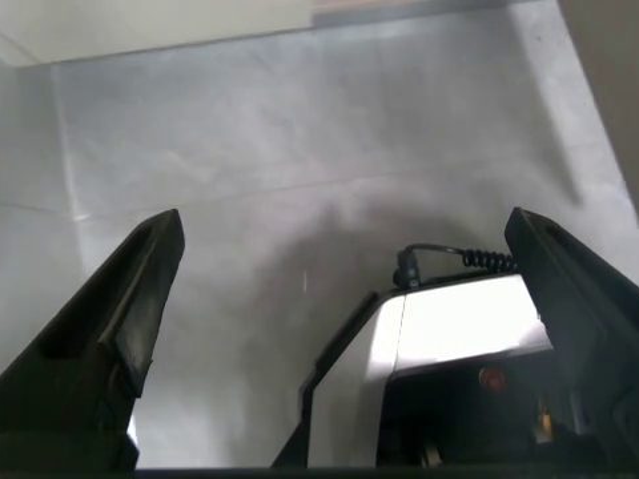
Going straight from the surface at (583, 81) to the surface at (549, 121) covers 10.5 cm.
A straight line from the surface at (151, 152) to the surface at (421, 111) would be 48.2 cm long.
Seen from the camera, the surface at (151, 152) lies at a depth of 74.6 cm.
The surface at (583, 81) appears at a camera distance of 80.8 cm.
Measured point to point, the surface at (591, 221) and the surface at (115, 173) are 85.9 cm apart.
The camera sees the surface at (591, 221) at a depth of 79.7 cm.
